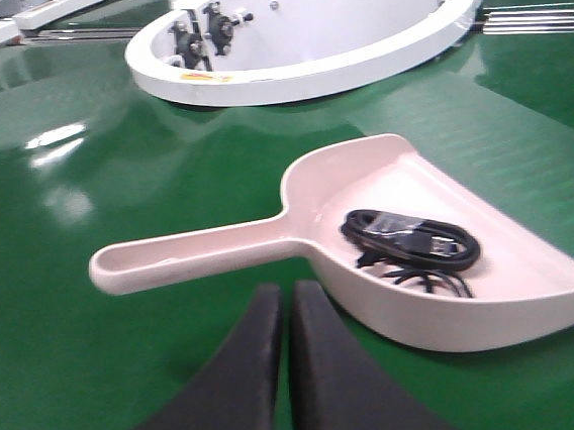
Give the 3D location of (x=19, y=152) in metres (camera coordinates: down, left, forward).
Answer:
(-0.081, 0.347, 0.650)

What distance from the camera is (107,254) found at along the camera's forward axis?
283 mm

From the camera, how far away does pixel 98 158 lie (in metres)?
0.59

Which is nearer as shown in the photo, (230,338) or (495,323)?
(230,338)

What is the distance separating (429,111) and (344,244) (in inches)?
8.92

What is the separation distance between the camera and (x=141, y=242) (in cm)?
29.5

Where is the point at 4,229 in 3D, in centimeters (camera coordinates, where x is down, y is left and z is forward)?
(1.4, 28.4, 50.7)

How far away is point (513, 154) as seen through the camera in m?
0.45

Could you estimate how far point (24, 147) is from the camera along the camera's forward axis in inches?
26.07

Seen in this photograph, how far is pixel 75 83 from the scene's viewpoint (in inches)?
33.09

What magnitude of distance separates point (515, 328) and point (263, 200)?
0.25 metres

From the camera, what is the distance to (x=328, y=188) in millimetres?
436

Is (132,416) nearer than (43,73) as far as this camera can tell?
Yes

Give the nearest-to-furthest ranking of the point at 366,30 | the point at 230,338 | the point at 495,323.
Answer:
the point at 230,338
the point at 495,323
the point at 366,30

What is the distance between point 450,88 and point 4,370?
50.8 cm

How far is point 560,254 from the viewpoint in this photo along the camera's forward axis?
34.2cm

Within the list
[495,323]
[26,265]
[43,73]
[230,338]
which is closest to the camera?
[230,338]

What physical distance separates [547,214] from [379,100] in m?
0.26

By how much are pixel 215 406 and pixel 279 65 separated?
1.12 m

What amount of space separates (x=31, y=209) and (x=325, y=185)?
1.041 ft

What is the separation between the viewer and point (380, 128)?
20.78 inches

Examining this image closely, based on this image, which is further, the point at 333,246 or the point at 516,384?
the point at 333,246

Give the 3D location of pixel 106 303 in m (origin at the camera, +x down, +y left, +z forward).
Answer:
(0.068, 0.140, 0.392)
